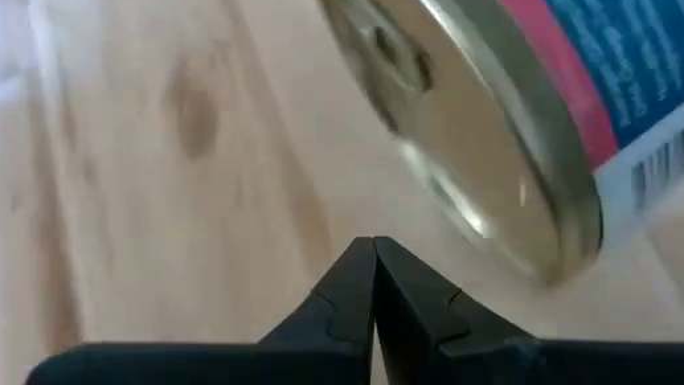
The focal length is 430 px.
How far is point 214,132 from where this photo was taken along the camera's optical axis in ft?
0.500

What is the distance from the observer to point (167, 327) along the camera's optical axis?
144 mm

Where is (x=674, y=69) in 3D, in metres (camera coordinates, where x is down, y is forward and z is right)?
(-0.016, 0.054, 0.042)

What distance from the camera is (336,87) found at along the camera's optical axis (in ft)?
0.472

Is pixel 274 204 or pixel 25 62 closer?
pixel 274 204

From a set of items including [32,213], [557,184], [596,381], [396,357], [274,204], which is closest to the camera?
[596,381]

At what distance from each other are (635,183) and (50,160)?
19.2cm

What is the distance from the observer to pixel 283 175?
0.469 ft

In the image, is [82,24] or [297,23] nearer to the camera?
[297,23]

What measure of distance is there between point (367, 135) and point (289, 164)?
1.09 inches

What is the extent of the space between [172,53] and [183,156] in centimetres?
4.3

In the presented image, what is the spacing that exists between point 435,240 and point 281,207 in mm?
51

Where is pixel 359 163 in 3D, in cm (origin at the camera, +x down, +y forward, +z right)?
(-0.9, 13.7, 0.5)

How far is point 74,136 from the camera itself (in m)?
0.168

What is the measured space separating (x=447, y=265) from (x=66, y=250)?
0.455ft

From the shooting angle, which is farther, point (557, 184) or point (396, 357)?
point (396, 357)

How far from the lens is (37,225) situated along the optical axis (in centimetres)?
16.5

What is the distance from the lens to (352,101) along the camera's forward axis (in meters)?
0.142

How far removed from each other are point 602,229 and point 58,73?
0.201 meters

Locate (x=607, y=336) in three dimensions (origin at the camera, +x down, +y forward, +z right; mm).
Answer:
(38, 113, 70)

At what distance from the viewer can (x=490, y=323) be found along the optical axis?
6.3cm

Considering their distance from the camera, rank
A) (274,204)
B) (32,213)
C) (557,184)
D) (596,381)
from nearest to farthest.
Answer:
(596,381) < (557,184) < (274,204) < (32,213)

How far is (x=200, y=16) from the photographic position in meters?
0.163
